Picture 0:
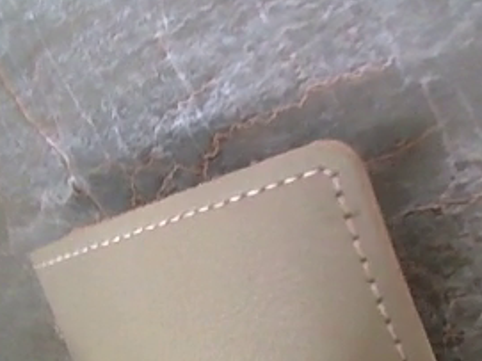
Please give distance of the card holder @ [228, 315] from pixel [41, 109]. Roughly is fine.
7 cm
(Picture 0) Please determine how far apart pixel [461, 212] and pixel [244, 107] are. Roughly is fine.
4 cm
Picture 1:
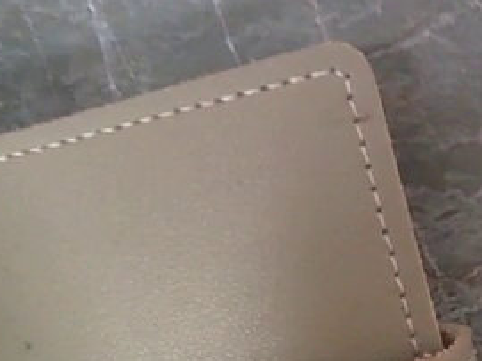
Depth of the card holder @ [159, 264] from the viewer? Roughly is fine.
10 cm
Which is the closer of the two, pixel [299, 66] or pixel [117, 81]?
pixel [299, 66]
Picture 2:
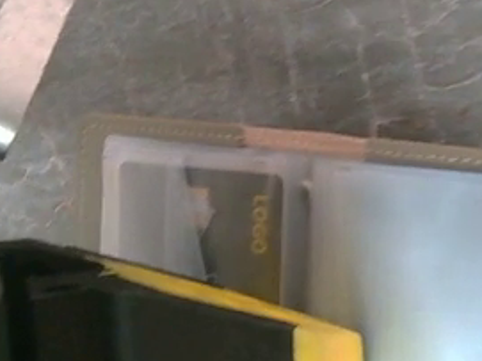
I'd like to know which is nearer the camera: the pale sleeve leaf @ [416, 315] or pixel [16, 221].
the pale sleeve leaf @ [416, 315]
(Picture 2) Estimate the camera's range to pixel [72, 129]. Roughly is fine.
24 cm
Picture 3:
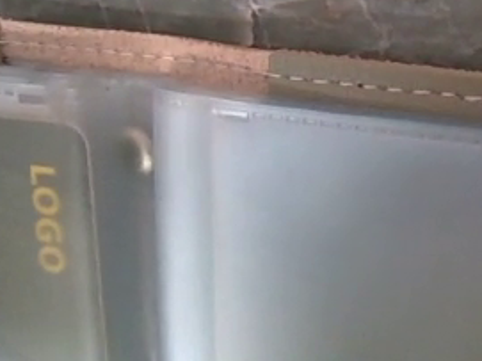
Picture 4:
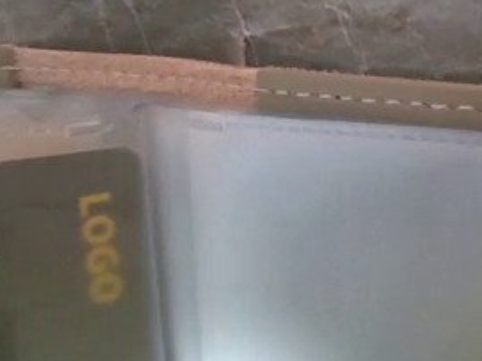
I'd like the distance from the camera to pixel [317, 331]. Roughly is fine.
10 cm
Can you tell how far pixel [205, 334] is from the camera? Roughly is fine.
11 cm
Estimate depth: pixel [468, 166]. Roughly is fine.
8 cm
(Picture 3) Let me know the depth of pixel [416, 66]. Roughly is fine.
8 cm
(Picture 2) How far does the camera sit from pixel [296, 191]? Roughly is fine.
18 cm
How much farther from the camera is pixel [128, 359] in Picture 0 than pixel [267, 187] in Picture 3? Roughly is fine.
3 cm
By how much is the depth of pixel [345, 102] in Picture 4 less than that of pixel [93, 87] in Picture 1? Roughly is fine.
3 cm
